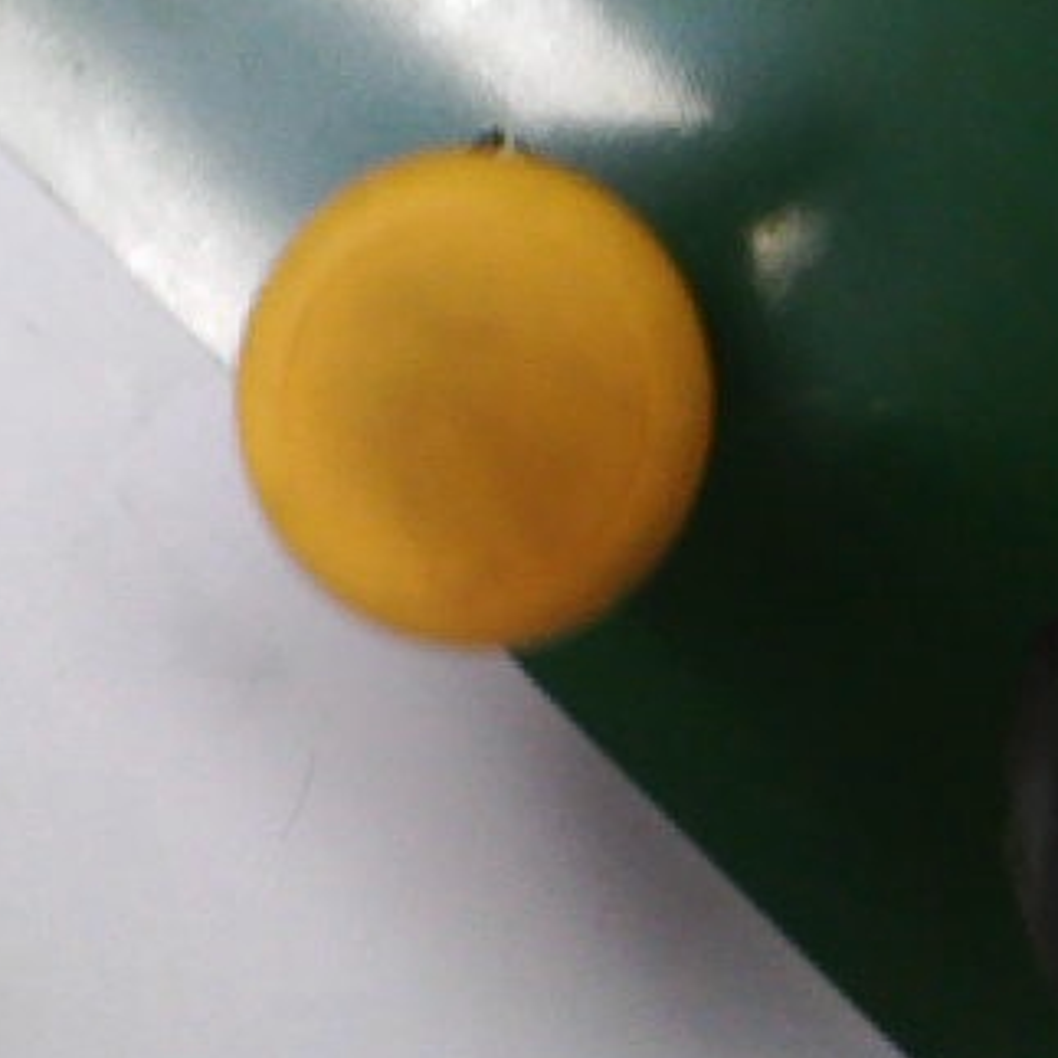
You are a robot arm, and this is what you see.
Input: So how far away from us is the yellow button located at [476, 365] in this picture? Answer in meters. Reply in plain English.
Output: The distance between the lens and the yellow button located at [476, 365] is 0.135 m.
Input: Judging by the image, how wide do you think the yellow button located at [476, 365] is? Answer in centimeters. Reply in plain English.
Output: Side to side, the width of the yellow button located at [476, 365] is about 4.2 cm.
